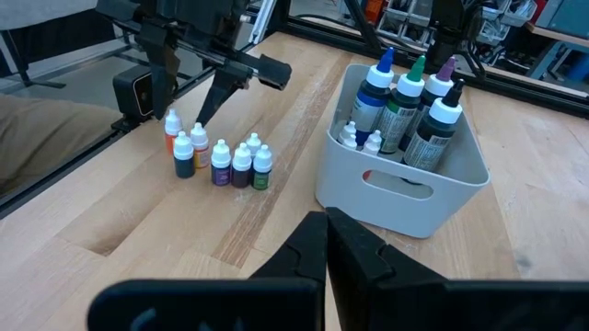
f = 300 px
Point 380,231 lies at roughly 29 centimeters from the camera.
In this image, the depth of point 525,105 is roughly 58 centimeters.
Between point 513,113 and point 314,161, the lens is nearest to point 314,161.
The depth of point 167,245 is 24 centimeters.
